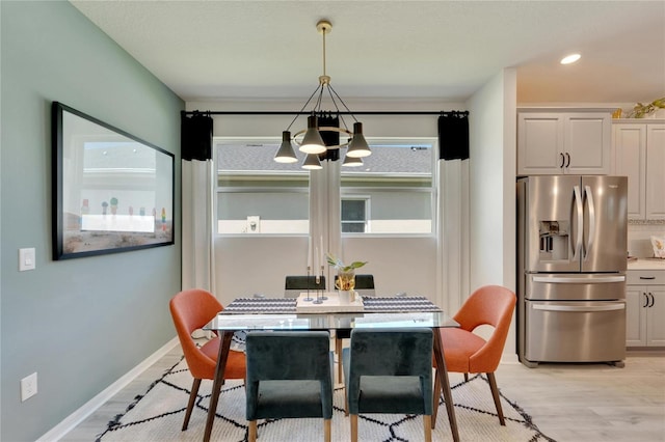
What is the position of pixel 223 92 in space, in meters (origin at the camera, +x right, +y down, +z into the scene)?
(-1.17, -1.38, 3.56)

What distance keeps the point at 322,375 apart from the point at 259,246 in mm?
2440

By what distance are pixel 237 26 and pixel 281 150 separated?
102 cm

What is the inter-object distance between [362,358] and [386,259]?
2347mm

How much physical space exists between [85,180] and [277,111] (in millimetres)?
2099

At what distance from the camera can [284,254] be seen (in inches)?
151

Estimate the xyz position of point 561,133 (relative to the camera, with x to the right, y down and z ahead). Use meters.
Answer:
(2.11, -0.81, 3.06)

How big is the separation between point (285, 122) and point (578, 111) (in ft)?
9.48

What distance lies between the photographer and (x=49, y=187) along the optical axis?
1.94 metres

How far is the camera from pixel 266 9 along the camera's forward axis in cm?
218

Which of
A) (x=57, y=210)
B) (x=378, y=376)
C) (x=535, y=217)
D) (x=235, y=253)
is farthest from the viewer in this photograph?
(x=235, y=253)

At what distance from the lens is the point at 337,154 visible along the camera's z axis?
3.67m

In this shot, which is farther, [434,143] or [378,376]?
[434,143]

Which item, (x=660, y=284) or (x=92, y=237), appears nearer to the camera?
(x=92, y=237)

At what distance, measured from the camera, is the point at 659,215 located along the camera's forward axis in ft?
11.2

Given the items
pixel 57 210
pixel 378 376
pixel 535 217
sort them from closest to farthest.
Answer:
pixel 378 376 < pixel 57 210 < pixel 535 217

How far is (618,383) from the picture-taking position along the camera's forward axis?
2.68 metres

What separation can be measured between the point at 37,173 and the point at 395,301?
7.63 feet

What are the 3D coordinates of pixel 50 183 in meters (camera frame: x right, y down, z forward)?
(-1.65, -0.22, 1.94)

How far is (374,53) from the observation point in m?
2.73

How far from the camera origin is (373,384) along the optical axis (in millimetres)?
1695

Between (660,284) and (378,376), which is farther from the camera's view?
(660,284)

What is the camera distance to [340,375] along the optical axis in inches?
100
